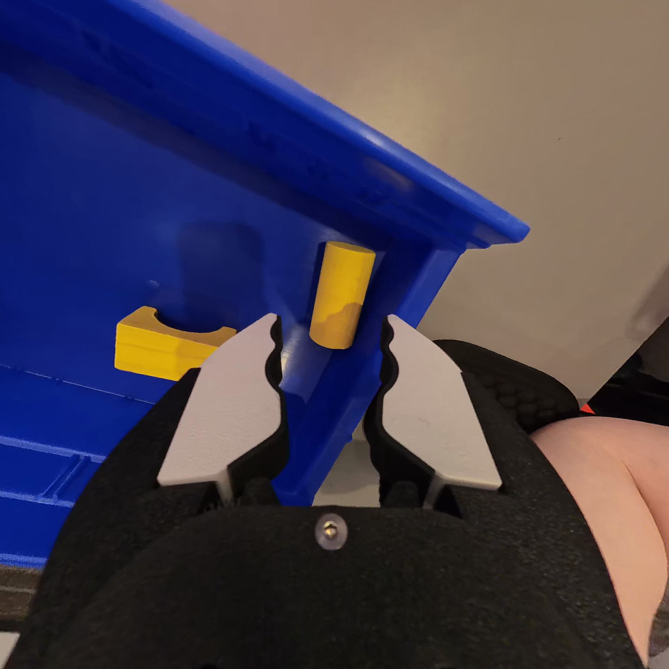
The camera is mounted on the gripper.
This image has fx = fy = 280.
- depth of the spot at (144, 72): 9.0 cm
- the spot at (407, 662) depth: 3.7 cm
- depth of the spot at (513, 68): 15.2 cm
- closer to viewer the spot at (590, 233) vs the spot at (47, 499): the spot at (47, 499)
